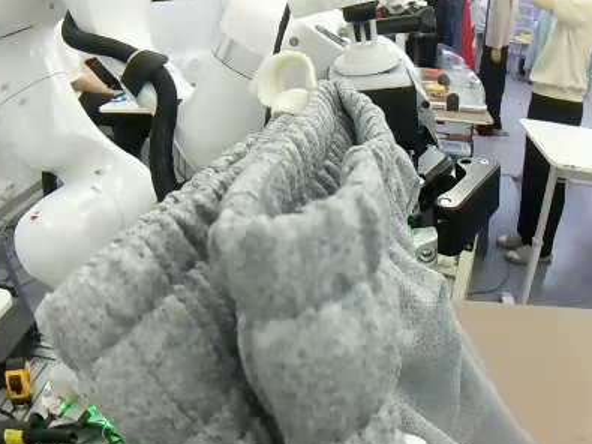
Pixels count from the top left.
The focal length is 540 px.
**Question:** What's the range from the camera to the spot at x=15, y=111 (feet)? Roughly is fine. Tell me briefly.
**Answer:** I'd estimate 2 ft.

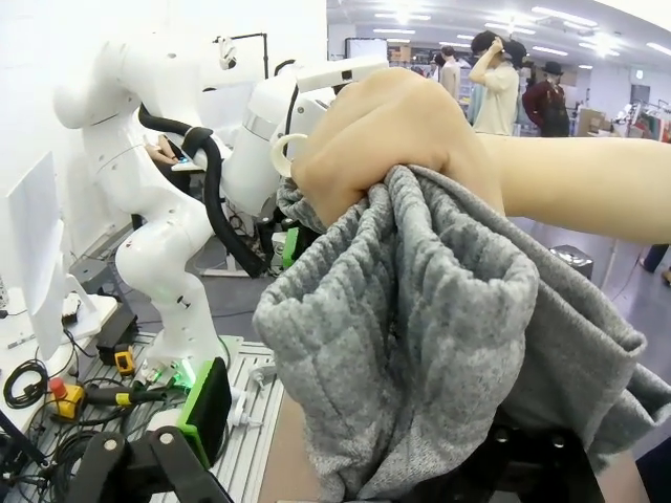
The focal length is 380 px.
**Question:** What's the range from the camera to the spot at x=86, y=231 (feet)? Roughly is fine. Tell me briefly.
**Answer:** I'd estimate 9 ft.

